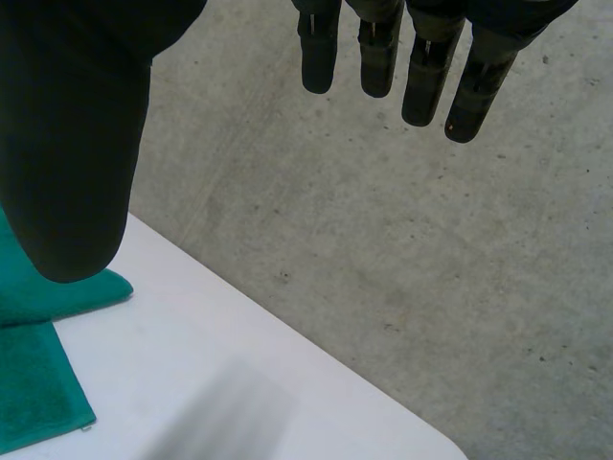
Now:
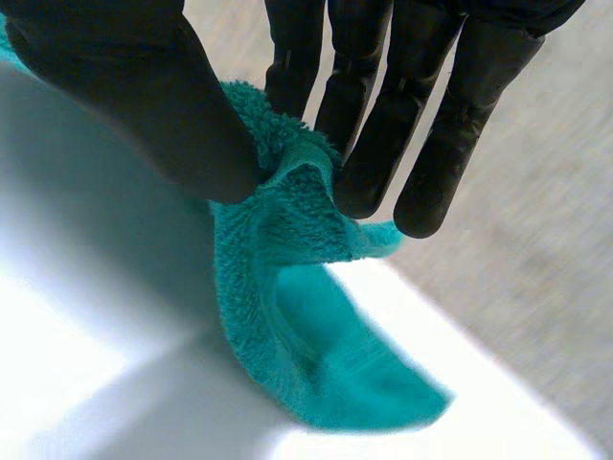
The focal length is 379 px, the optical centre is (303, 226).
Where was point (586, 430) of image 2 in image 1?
[450, 430]
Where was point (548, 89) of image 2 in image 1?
[386, 153]
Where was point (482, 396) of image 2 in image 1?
[357, 428]
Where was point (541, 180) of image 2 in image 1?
[391, 229]
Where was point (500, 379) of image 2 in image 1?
[379, 402]
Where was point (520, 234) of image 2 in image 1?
[381, 275]
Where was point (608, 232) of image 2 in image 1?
[445, 267]
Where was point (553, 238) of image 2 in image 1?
[406, 276]
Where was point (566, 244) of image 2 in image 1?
[416, 280]
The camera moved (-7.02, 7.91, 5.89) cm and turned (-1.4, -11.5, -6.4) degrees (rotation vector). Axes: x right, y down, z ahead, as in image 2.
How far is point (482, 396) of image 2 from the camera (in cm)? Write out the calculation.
Match in image 1: (357, 428)
Lens distortion: small
With the camera's turn undone = (357, 428) rotated by (1.4, 11.5, 6.4) degrees = (413, 434)
Parallax in x = 413 - 482 = -69 px
Pixels from centre = 413 - 303 = 110 px
Depth = (focal length * move right - pixels from centre * move ahead) / parallax = (379 * (-7.02) - 110 * 5.89) / (-69) = (-2660.58 - 647.9) / (-69) = -3308.48 / (-69) = 47.9 cm
